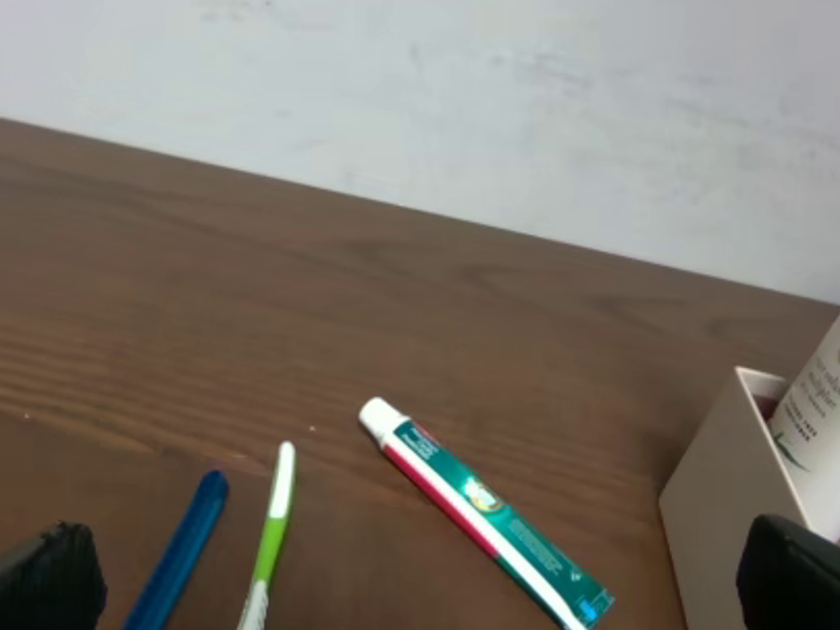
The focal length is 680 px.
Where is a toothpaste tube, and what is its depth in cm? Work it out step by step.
Position in the image: (562, 587)
Edge pixels: (370, 400), (595, 619)
Span in the image = √((595 - 370)² + (619 - 400)²) = 314 px
Actual span ≈ 14.4 cm
Depth = focal length · actual span / span in the image = 680 · 14.4 / 314 = 31.2 cm
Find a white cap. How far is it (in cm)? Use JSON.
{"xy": [379, 416], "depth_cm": 34.2}
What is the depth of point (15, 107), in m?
0.594
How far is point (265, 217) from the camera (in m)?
0.540
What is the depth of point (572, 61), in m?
0.535
